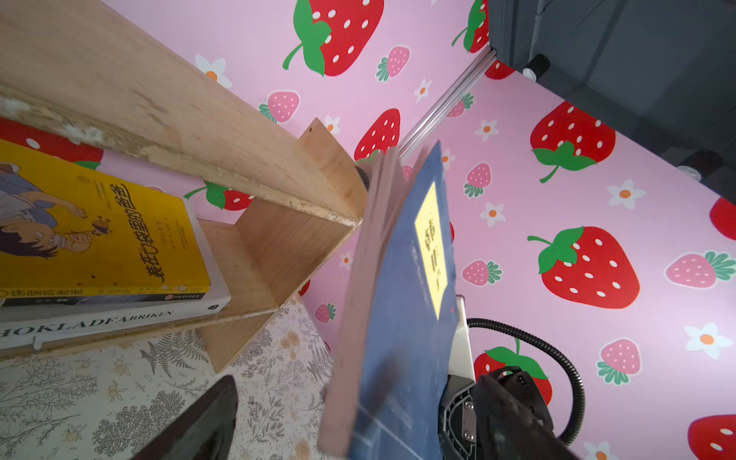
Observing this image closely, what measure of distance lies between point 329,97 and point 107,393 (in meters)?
0.640

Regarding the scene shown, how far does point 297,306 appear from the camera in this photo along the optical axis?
879mm

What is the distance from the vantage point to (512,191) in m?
0.689

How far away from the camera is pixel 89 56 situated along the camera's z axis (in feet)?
0.542

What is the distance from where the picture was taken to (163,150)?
6.34 inches

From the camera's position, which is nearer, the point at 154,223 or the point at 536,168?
the point at 154,223

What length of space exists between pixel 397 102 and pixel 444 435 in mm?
715

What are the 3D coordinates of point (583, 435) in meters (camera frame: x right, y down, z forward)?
(0.502, 0.399, 0.568)

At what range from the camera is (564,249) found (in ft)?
2.031

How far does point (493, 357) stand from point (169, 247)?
2.401ft

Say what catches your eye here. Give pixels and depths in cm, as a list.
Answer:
- yellow book (100,231): 25.5 cm
- white book (119,318): 25.9 cm

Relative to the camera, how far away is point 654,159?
1.840 feet

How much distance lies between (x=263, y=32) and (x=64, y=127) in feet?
1.317

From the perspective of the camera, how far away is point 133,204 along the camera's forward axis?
0.303 m

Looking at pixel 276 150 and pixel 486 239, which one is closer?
pixel 276 150

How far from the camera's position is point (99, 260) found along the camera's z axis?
0.780 feet

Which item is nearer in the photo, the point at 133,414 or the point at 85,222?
the point at 85,222

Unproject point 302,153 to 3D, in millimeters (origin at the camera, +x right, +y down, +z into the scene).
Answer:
(-92, -139, 430)
